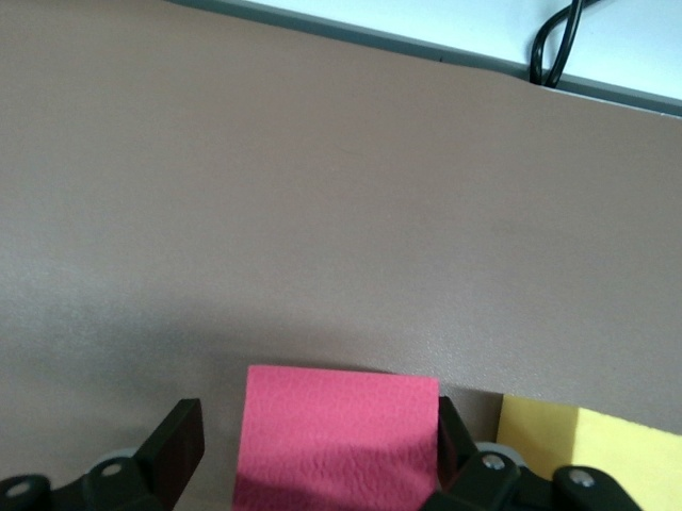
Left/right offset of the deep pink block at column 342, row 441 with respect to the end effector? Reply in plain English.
The lateral move that lines the hand up with the deep pink block at column 342, row 441 is 1.0 cm right.
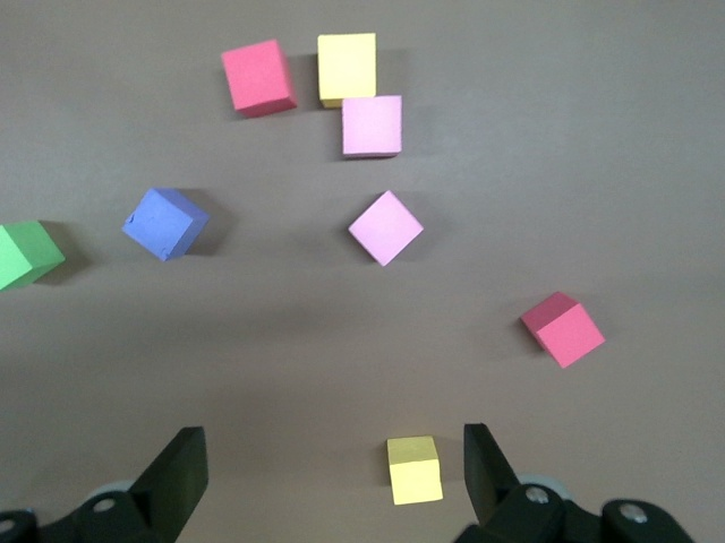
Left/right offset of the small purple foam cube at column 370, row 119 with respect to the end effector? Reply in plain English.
The lateral move that lines the hand up with the small purple foam cube at column 370, row 119 is 2.0 cm right.
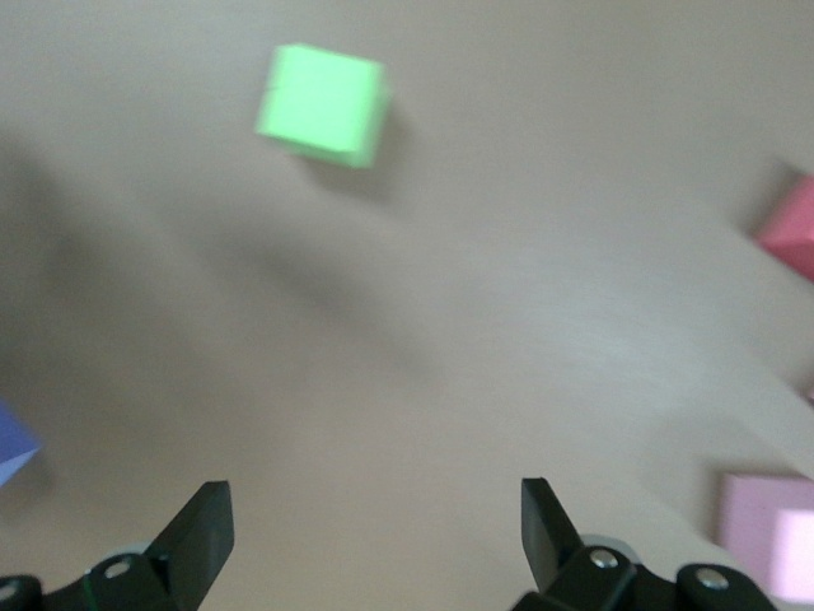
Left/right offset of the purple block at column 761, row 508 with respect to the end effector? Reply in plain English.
The lateral move that lines the hand up with the purple block at column 761, row 508 is 25.9 cm right.
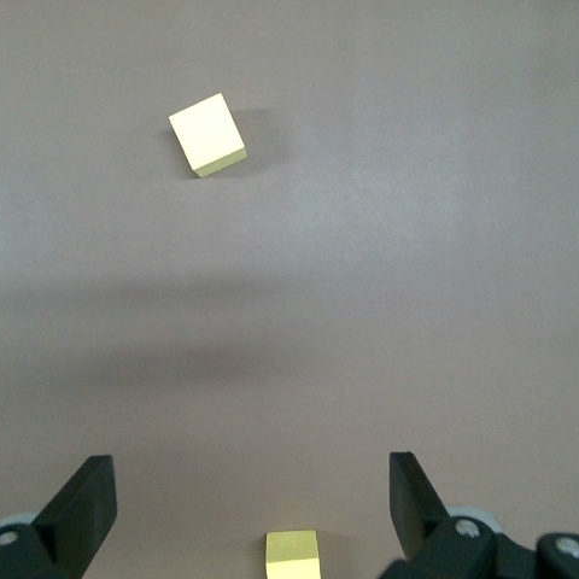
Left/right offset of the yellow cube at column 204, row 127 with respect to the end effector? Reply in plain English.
The lateral move that lines the hand up with the yellow cube at column 204, row 127 is 6.9 cm left.
